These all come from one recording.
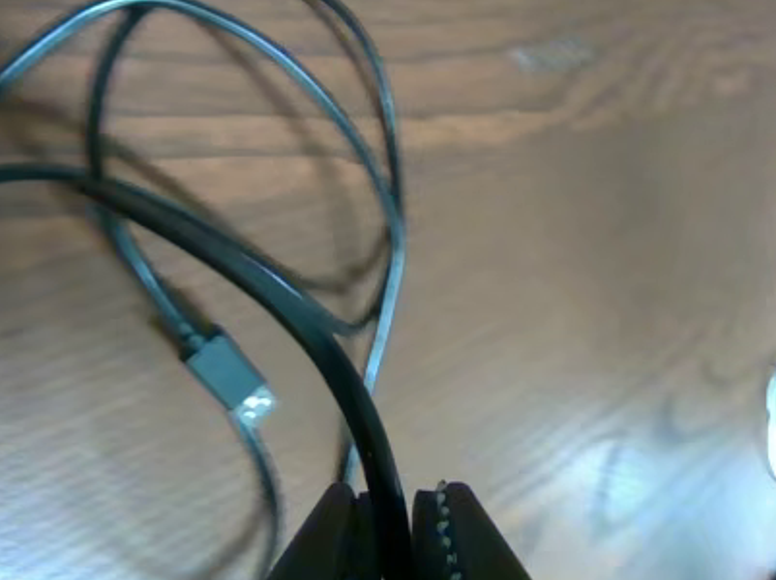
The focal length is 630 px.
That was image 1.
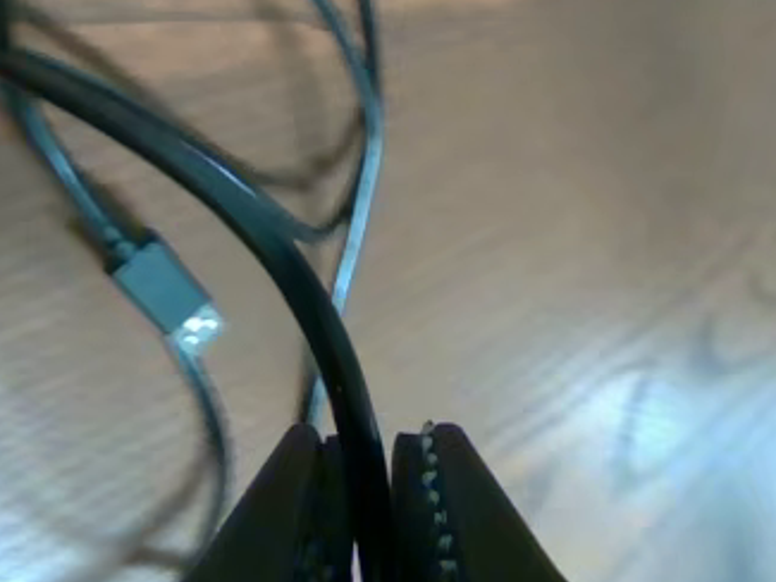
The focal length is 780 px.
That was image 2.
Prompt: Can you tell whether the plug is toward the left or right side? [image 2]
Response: left

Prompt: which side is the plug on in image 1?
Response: left

